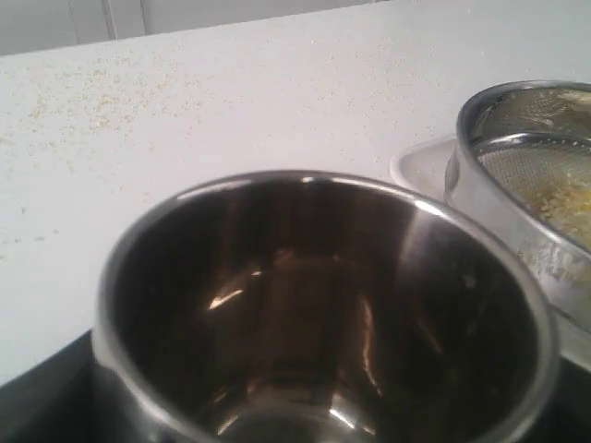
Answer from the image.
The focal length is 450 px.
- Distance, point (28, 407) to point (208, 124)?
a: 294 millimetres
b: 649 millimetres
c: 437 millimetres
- a
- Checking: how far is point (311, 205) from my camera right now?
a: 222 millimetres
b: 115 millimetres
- b
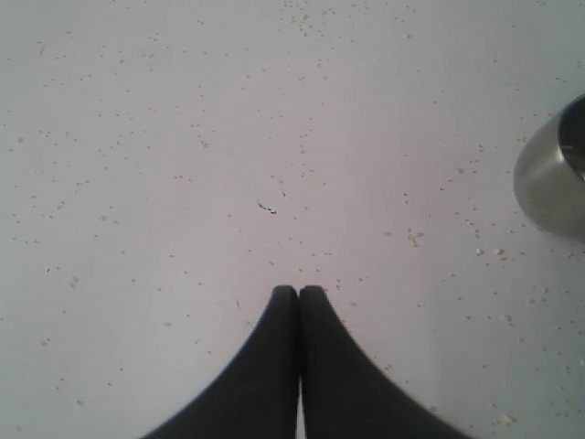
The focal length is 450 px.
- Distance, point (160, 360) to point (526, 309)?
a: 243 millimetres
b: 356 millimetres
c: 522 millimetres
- a
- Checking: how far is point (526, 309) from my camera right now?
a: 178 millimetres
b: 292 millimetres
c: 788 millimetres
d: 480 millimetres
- b
